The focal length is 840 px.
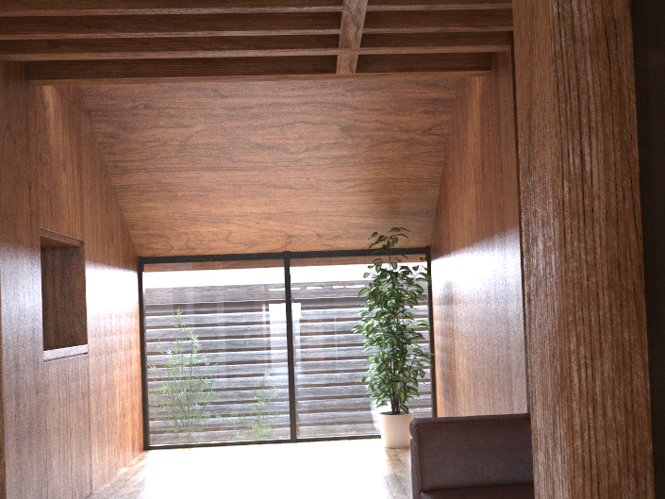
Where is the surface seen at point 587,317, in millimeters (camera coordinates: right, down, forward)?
(168, 45, 543)

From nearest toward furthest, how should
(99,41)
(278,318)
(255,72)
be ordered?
1. (99,41)
2. (255,72)
3. (278,318)

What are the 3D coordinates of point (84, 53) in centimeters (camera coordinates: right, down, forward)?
(-114, -90, 395)

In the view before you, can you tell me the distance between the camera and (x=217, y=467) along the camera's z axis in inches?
229

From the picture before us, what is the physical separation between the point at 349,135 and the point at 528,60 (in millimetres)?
5208

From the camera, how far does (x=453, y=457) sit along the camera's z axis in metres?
3.44

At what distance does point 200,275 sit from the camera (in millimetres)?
6874

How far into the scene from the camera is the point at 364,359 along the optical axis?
685 centimetres

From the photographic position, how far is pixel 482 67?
14.5 feet

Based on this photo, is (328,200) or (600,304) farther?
(328,200)

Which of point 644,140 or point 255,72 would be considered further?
point 255,72

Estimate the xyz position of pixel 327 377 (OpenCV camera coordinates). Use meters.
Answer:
(-0.04, 1.05, 6.84)

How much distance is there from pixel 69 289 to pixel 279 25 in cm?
241

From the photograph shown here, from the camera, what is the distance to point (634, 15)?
55 cm

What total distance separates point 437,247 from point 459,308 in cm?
101

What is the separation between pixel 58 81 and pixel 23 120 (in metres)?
0.29

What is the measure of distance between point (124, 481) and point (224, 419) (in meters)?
1.41

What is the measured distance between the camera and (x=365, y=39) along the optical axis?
13.1 ft

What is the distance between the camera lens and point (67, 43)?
3.95m

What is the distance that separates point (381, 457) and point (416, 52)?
9.97 feet

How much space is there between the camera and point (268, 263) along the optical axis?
689 centimetres

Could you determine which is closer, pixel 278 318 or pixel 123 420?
pixel 123 420

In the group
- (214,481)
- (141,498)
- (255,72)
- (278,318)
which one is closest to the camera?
(255,72)
